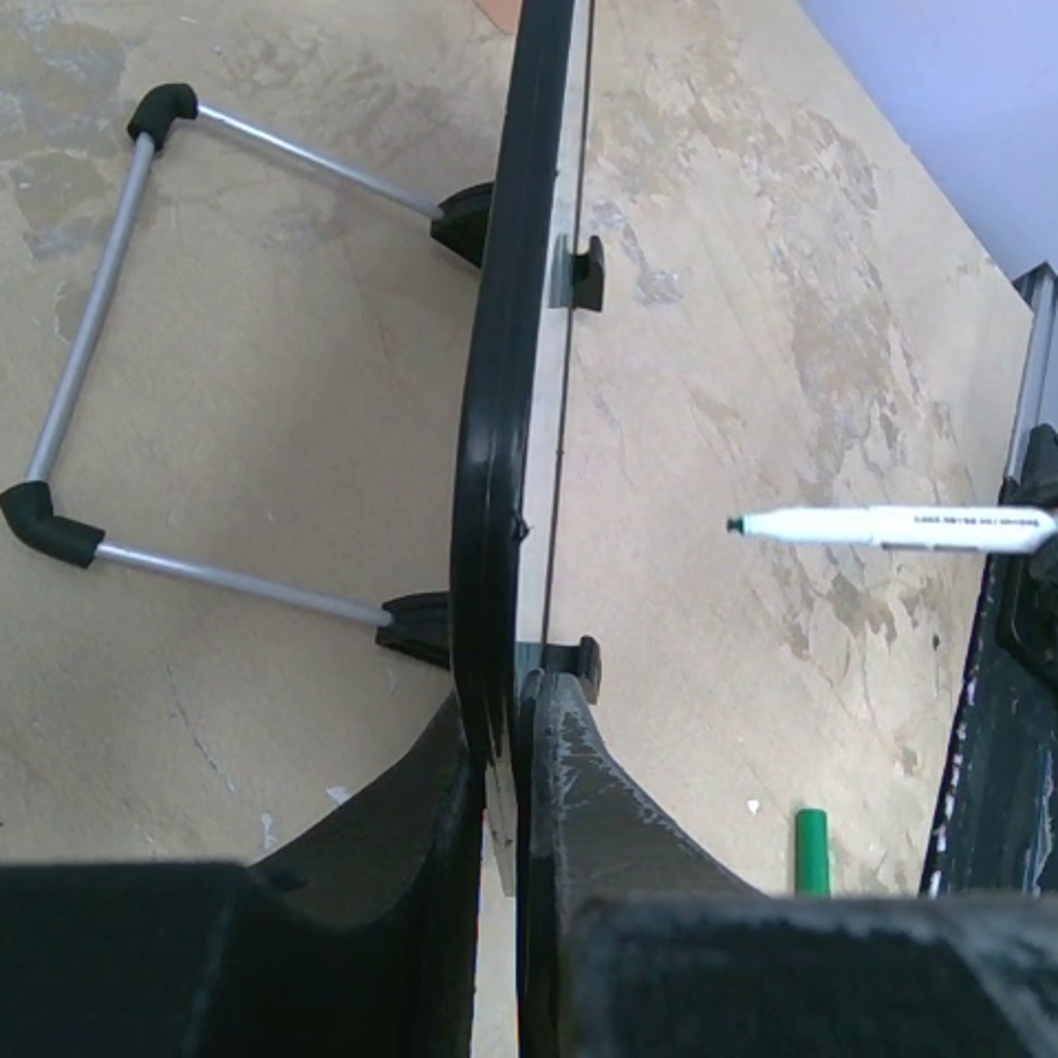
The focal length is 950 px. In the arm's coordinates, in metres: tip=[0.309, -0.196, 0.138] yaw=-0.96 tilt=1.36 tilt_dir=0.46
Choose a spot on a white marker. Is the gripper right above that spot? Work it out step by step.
White marker: pixel (1003, 530)
Where the gripper would land: (253, 827)
Gap right in the image ≈ 0.114 m
Gap up in the image ≈ 0.055 m
Image right, in the arm's axes = (cos(yaw), sin(yaw)) = (cos(-0.96), sin(-0.96)) = (0.574, -0.819)
Image up, in the arm's axes = (-sin(yaw), cos(yaw)) = (0.819, 0.574)
Move = gap right * image right + gap up * image up = 0.114 * (0.574, -0.819) + 0.055 * (0.819, 0.574) = (0.110, -0.062) m
Target = tip + move = (0.309, -0.196) + (0.110, -0.062) = (0.419, -0.258) m
Length of the move = sqrt(0.110^2 + (-0.062)^2) = 0.126 m
Lined up (within 0.02 m)? 0.126 >= 0.02, so no
